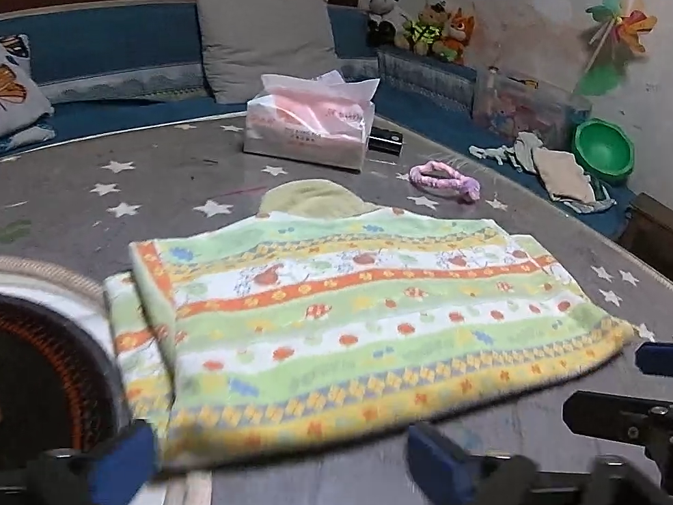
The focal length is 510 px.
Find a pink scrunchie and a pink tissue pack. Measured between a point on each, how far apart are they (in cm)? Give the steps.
Pink scrunchie: pixel (466, 188), depth ≈ 46.7 cm
Pink tissue pack: pixel (306, 120), depth ≈ 48.3 cm
Gap across the image ≈ 17.1 cm
Depth gap = 48.3 − 46.7 = 1.6 cm
Total distance = √(gap across the image² + depth gap²) = √(17.1² + 1.6²) = 17.2 cm
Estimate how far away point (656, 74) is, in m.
1.34
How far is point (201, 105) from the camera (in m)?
1.75
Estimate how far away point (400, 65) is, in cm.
211.8
